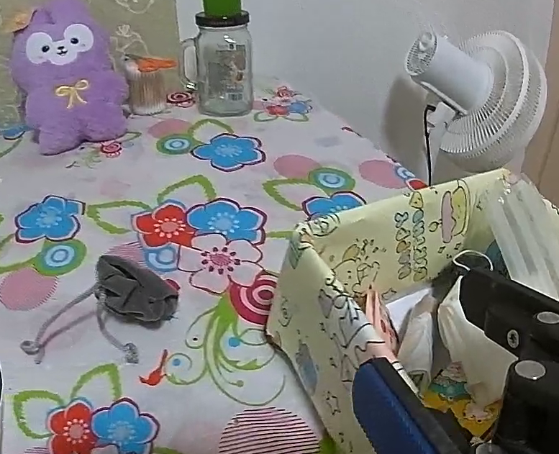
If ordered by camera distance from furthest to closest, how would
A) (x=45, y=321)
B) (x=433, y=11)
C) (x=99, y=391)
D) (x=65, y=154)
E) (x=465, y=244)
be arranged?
(x=433, y=11) → (x=65, y=154) → (x=465, y=244) → (x=45, y=321) → (x=99, y=391)

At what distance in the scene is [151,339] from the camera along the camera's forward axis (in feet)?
0.962

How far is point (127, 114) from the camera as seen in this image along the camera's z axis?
2.003ft

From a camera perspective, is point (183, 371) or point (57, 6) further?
point (57, 6)

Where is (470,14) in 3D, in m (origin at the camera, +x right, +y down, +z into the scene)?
(0.480, -0.489, 0.900)

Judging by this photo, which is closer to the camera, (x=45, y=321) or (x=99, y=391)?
(x=99, y=391)

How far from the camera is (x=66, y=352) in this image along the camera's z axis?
0.276 metres

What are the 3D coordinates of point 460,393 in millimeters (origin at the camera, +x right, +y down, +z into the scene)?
(110, 94, 231)

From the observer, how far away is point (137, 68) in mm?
567

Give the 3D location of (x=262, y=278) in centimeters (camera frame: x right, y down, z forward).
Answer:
(-1.3, 4.0, 35.1)

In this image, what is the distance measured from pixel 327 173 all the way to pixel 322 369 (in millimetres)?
295

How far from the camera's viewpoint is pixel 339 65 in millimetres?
820

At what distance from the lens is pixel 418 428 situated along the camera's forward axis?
0.088m

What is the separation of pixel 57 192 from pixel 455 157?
2.332 ft

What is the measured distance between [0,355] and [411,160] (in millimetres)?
983

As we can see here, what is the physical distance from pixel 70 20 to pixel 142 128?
0.610ft

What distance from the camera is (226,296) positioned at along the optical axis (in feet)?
1.091

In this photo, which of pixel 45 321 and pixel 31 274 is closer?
pixel 45 321

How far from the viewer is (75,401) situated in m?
0.246

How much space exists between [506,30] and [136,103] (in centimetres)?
96.9

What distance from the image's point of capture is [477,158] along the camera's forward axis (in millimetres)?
770

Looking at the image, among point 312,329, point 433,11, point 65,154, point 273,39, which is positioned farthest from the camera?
point 433,11

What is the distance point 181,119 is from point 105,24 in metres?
0.199
